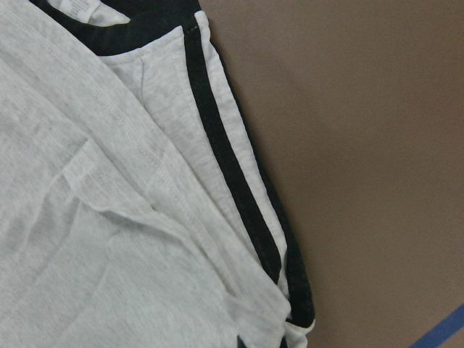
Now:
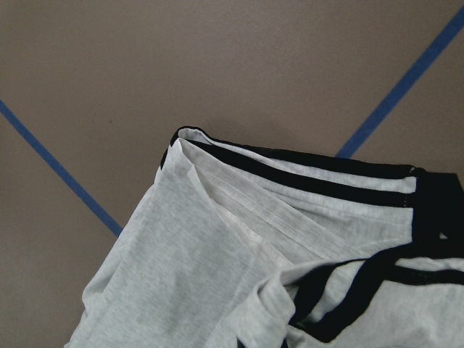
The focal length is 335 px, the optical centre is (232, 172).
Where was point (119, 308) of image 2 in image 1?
out of view
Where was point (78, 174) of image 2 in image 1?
out of view
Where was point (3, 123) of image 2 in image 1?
out of view
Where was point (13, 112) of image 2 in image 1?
out of view
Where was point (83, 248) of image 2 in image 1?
out of view
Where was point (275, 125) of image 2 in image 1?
out of view
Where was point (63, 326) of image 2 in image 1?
out of view
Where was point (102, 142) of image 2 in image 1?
out of view
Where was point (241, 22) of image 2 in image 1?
out of view
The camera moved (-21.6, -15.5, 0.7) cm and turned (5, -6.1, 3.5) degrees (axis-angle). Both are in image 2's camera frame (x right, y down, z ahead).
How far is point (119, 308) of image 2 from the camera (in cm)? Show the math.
Match in image 1: out of view, so can't triangulate
Depth by eye: about 28.7 cm
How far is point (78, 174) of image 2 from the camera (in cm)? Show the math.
Match in image 1: out of view, so can't triangulate
Depth by eye: about 33.1 cm
